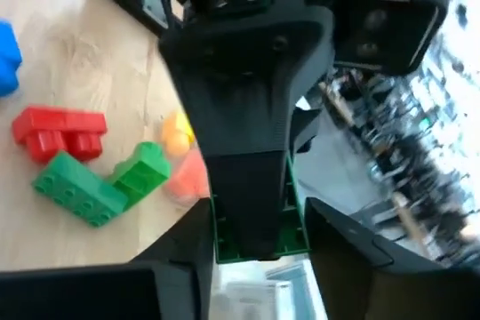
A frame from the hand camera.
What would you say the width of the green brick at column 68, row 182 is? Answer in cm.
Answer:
approx. 3.5 centimetres
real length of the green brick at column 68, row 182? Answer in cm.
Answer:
approx. 6.2 centimetres
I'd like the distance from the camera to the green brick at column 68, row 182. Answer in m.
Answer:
approx. 0.212 metres
